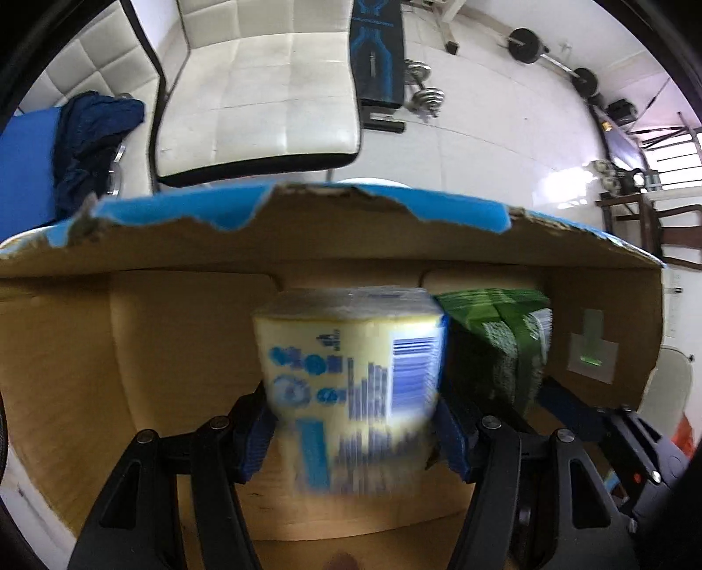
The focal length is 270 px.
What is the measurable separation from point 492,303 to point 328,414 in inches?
3.90

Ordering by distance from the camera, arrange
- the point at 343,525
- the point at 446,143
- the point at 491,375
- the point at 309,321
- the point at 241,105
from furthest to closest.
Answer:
the point at 446,143
the point at 241,105
the point at 343,525
the point at 491,375
the point at 309,321

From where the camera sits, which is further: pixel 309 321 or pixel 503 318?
pixel 503 318

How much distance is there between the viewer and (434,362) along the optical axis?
0.088m

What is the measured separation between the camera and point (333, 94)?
40.8 cm

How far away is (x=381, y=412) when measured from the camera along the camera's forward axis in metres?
0.089

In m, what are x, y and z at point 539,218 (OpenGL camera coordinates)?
(0.052, 0.023, -0.060)

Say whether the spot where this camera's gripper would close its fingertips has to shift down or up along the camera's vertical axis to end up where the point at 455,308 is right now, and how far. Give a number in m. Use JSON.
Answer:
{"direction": "up", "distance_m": 0.030}

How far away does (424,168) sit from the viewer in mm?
859

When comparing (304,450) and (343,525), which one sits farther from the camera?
(343,525)

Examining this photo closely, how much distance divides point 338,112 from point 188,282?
0.449m

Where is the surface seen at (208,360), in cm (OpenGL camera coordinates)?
(-8.3, -3.5, -13.4)

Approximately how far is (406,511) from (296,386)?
0.608 ft

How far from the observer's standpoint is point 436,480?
0.174m

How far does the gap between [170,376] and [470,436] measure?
0.160 metres

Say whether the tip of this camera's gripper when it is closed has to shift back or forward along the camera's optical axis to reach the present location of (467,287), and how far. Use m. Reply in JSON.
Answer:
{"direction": "forward", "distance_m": 0.021}

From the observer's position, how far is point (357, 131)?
429 mm

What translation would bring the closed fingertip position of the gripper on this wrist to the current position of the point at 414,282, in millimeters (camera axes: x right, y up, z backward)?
(34, 44, -16)

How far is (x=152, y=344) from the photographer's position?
127mm

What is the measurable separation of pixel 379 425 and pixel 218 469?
5.8cm

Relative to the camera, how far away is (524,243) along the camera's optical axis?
0.087 m

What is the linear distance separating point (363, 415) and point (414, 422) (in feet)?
0.067

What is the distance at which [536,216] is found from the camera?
0.197ft

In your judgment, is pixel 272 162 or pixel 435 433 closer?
pixel 435 433

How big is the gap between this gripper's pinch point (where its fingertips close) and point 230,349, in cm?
6.9

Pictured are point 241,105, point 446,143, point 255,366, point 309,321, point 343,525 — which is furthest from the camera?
point 446,143

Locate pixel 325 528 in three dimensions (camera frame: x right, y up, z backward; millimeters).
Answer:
(-24, -190, -163)
